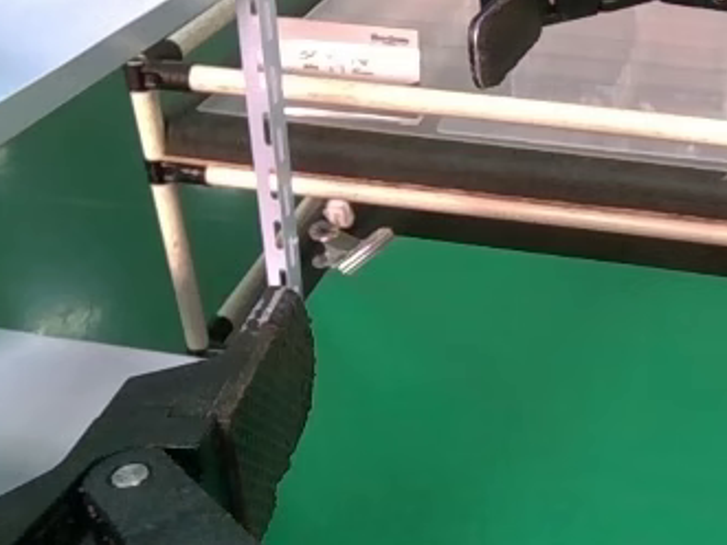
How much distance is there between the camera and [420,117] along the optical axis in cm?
112.1

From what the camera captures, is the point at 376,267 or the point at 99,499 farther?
the point at 376,267

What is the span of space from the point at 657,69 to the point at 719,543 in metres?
0.788

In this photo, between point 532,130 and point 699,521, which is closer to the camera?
point 699,521

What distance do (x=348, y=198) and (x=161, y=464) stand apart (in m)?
1.025

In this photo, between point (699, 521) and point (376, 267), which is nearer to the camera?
point (699, 521)

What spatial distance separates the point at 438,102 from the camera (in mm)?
1053

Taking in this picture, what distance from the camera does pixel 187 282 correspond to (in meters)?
1.351

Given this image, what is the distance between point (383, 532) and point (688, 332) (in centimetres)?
30.0

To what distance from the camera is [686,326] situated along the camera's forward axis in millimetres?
743

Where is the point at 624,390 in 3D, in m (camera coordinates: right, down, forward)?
(0.194, 0.088, 0.690)

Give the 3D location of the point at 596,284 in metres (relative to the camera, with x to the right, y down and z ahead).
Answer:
(0.199, 0.010, 0.797)

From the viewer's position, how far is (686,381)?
0.692 m

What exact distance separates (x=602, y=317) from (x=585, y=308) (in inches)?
0.67

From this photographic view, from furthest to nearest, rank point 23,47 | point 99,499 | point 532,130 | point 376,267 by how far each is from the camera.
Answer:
1. point 532,130
2. point 376,267
3. point 23,47
4. point 99,499

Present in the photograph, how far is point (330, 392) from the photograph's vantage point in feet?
2.355

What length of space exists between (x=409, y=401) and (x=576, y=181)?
453mm

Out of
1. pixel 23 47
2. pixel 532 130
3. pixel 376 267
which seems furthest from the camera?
pixel 532 130

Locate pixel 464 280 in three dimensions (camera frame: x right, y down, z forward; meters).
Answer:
(0.088, 0.007, 0.819)

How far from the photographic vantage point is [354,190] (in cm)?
112.6

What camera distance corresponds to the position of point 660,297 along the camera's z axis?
0.778m

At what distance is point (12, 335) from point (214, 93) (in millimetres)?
336

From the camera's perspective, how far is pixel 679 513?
59.2cm
